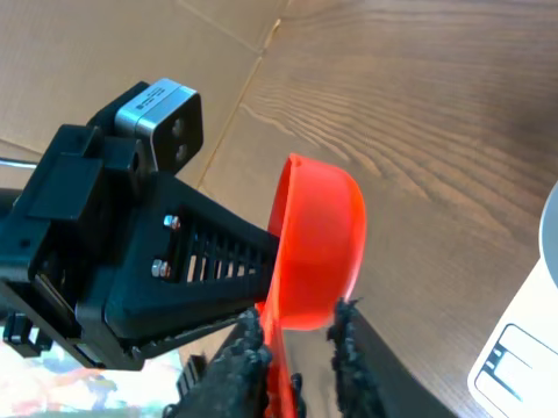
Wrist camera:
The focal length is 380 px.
Between the point at column 308, row 142 and the point at column 460, row 35, how far is it in centimetres? Number only.
24.4
What's the depth to the point at column 106, row 217 in centimetres? Number only.
13.7
How far is the point at column 457, row 59 from me, looking through this camera in centimetres? Number only.
38.8
Compare the depth of the point at column 314, row 41 and the point at column 49, row 272. Which is farther?
point at column 314, row 41
